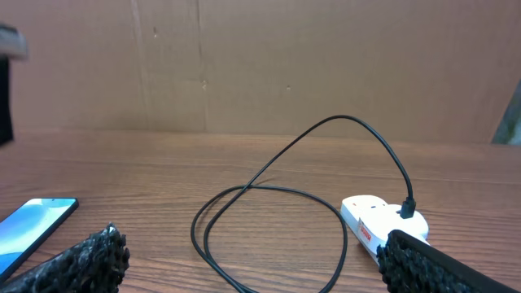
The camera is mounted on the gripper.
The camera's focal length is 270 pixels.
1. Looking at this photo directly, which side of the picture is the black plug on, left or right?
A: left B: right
B
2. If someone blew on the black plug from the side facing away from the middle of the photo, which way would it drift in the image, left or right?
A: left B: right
A
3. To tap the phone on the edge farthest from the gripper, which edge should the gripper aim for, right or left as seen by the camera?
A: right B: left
B
